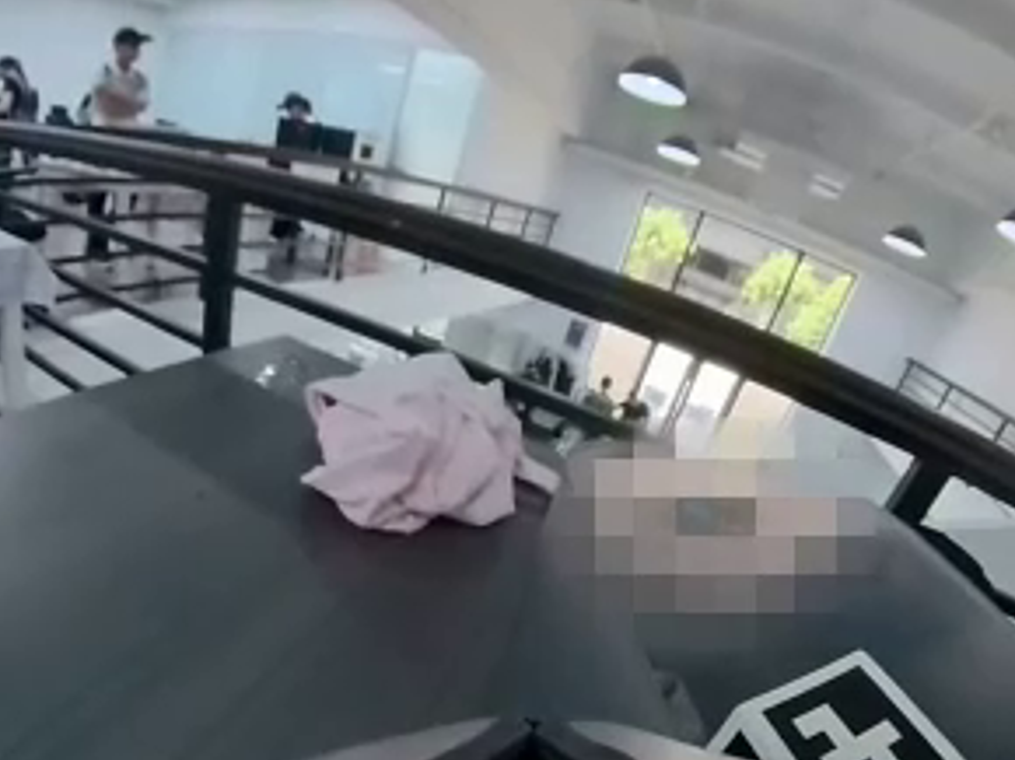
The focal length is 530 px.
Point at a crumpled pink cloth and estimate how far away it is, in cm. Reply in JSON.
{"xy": [418, 446], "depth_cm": 53.6}
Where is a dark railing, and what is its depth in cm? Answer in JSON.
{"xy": [799, 362], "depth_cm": 76.1}
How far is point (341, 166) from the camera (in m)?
3.33
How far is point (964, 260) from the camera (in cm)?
527.8
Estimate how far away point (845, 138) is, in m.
4.97
